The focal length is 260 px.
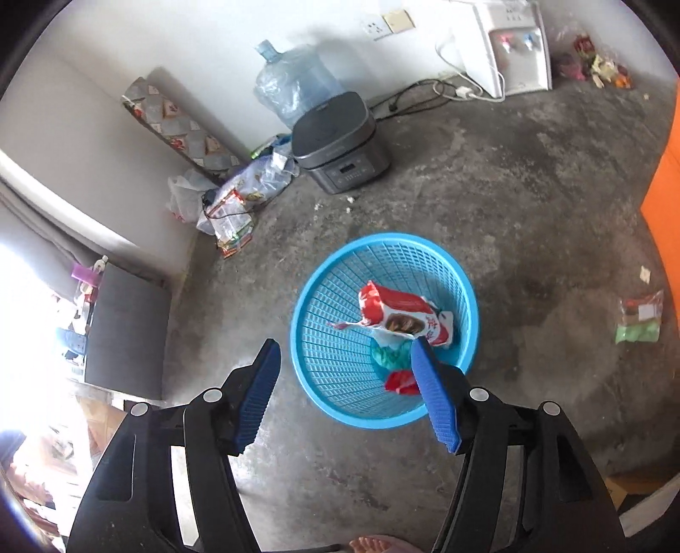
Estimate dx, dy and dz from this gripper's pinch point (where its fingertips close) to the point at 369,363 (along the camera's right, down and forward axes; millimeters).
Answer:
(39, 120, 342)

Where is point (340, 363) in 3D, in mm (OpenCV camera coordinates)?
(-14, 140, 425)

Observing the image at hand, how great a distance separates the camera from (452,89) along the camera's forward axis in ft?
2.414

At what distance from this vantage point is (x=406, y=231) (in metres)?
0.608

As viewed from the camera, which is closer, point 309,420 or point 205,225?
point 309,420

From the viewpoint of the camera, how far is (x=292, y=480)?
484mm

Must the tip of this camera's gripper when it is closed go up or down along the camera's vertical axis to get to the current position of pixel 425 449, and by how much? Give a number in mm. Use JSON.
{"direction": "down", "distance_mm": 282}

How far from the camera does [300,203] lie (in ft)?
2.790

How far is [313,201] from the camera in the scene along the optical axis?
2.696 feet

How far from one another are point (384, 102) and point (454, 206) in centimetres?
65.5

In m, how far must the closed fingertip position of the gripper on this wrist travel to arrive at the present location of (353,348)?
0.361

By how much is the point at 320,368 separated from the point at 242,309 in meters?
0.518

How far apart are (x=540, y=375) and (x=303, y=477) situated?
55.3 cm

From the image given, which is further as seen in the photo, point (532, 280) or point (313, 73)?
point (313, 73)

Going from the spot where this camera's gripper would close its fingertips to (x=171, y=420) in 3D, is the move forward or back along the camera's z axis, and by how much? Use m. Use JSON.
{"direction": "back", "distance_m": 0.070}

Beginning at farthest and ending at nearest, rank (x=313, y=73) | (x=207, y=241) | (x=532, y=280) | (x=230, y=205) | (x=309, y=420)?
(x=207, y=241), (x=230, y=205), (x=313, y=73), (x=309, y=420), (x=532, y=280)

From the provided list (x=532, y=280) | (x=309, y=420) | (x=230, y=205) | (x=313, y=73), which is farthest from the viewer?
(x=230, y=205)

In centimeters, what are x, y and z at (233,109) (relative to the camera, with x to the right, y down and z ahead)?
(-54.6, -80.6, 94.4)

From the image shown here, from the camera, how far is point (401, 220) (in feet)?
2.052

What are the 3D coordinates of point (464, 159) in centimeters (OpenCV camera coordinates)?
(31.4, -32.8, 60.3)

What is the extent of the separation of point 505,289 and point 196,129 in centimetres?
135.2

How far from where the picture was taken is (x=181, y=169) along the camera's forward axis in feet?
3.567

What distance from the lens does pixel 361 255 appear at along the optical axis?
1.435ft

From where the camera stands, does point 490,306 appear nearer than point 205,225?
Yes

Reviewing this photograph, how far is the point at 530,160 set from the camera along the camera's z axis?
502 mm

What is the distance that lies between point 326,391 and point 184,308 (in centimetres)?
100.2

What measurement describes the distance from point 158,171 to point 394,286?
1.282 meters
